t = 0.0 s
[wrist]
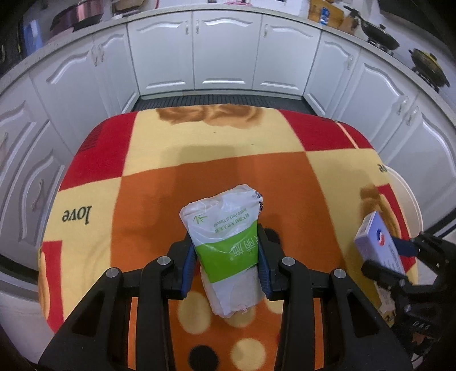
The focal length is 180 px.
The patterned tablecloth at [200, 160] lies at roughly 8.5 inches from the camera.
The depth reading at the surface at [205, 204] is 4.1 inches.
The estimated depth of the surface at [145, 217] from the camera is 6.8 inches.
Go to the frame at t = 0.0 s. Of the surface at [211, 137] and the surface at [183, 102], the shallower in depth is the surface at [211, 137].
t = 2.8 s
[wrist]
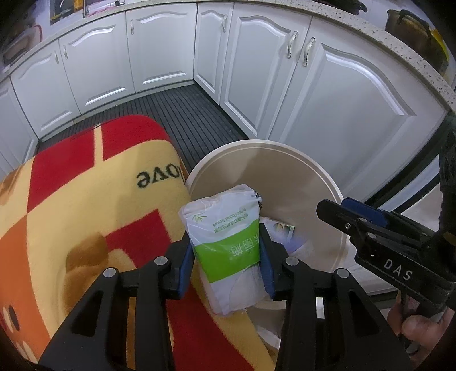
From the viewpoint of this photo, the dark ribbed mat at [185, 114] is 39.7 inches away.
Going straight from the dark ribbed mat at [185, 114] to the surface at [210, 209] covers 41.2 inches.
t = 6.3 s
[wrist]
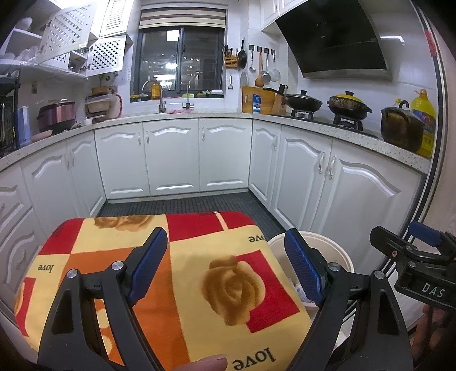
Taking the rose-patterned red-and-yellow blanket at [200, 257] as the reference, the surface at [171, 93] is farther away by 56.2 inches.
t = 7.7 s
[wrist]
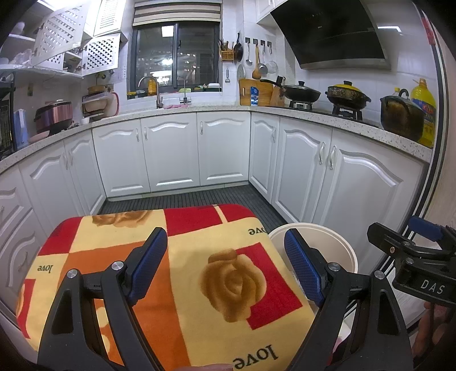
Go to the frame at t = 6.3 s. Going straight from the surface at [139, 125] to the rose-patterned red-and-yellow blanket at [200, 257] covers 49.4 inches.
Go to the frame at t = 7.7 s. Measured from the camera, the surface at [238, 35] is 54.7 inches away.
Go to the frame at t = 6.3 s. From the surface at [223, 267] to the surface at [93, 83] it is 82.8 inches.
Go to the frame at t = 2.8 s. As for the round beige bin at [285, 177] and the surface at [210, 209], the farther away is the round beige bin at [285, 177].
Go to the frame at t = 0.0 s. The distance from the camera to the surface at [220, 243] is 3.6 inches.
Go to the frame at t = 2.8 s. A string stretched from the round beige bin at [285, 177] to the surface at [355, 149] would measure 10.5 inches.
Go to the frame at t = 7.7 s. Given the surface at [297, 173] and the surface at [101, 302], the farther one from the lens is the surface at [297, 173].
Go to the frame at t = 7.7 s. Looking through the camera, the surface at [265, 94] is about 61.7 inches away.
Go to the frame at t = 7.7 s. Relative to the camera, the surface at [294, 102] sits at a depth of 44.9 inches.
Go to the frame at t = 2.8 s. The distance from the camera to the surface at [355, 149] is 15.3 inches.
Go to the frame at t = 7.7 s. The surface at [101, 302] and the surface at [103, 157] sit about 54.8 inches from each other.
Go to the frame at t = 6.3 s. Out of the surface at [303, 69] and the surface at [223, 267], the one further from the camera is the surface at [303, 69].
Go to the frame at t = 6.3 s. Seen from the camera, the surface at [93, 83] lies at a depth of 48.7 inches.
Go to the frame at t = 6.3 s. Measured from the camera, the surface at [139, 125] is 47.5 inches away.
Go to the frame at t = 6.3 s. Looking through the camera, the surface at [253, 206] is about 58.5 inches away.
